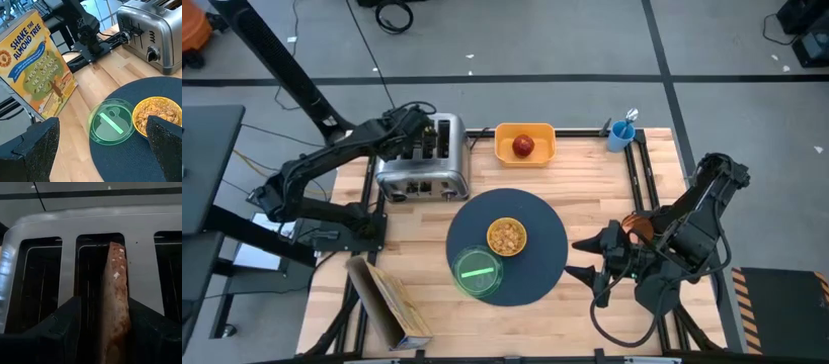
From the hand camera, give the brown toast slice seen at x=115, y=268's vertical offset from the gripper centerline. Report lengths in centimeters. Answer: Target offset 2.7 centimeters up.
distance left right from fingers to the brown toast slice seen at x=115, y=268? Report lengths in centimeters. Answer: Roughly 0.5 centimeters right for the brown toast slice seen at x=115, y=268.
